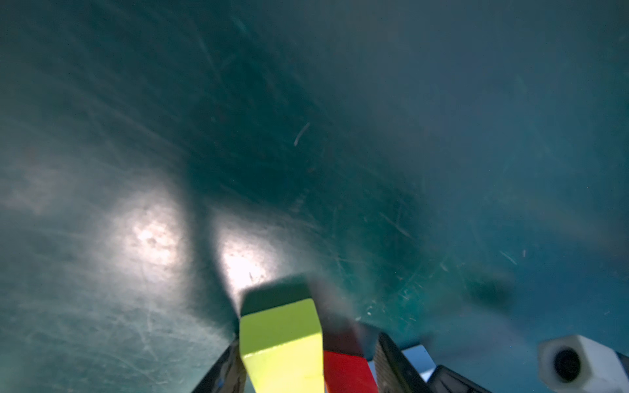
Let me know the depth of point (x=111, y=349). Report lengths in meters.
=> approx. 0.079 meters
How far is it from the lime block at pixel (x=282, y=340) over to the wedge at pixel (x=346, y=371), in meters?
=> approx. 0.060 meters
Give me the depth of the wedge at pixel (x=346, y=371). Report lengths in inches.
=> approx. 4.6 inches
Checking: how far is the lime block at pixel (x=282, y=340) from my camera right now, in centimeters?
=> approx. 7.9 centimeters
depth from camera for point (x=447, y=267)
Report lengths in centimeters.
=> approx. 10.5 centimeters
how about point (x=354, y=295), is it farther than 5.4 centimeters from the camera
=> yes
